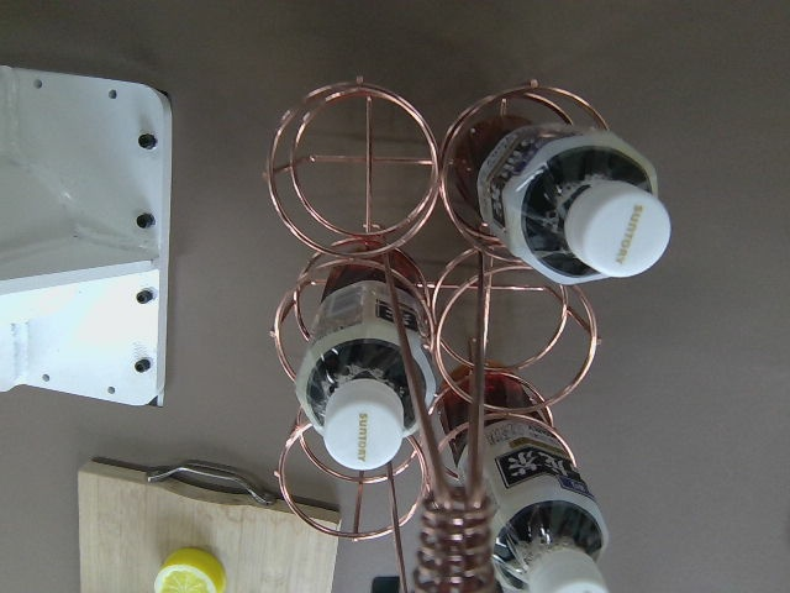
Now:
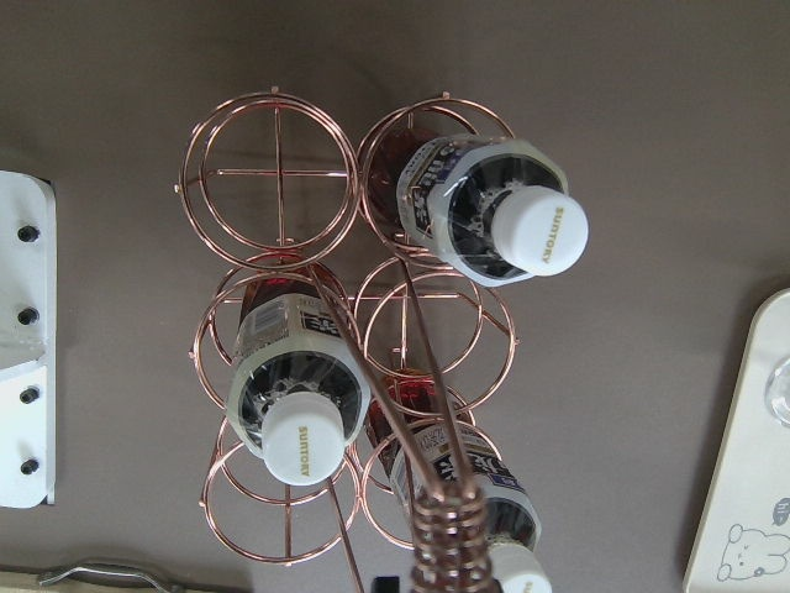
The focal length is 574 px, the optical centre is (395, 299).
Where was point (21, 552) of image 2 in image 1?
[133, 449]
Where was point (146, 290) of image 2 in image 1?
[249, 200]
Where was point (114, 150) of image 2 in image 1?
[224, 60]
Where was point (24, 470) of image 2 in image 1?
[137, 367]
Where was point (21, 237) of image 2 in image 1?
[141, 144]
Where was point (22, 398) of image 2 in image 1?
[138, 298]
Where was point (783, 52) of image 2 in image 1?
out of view
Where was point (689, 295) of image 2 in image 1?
out of view
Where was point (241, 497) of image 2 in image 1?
hidden
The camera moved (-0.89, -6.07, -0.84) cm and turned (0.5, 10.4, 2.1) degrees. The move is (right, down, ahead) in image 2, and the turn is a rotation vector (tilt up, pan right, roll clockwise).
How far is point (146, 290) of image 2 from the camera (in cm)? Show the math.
Same point in image 1: (249, 200)
Lens distortion: small
With the camera's turn undone = (249, 200) rotated by (-0.5, -10.4, -2.1) degrees = (128, 206)
Shift in y = 206 - 290 = -84 px
Pixels from centre = 206 - 299 = -93 px
Depth = (focal length * move down - pixels from centre * move ahead) / shift = (574 * (-6.07) - (-93) * (-0.84)) / (-84) = (-3484.18 - 78.12) / (-84) = -3562.3 / (-84) = 42.4 cm
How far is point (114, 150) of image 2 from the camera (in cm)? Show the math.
Same point in image 1: (224, 60)
Lens distortion: small
With the camera's turn undone = (224, 60) rotated by (-0.5, -10.4, -2.1) degrees = (94, 57)
Shift in y = 57 - 150 = -93 px
Pixels from centre = 57 - 299 = -242 px
Depth = (focal length * move down - pixels from centre * move ahead) / shift = (574 * (-6.07) - (-242) * (-0.84)) / (-93) = (-3484.18 - 203.28) / (-93) = -3687.46 / (-93) = 39.7 cm
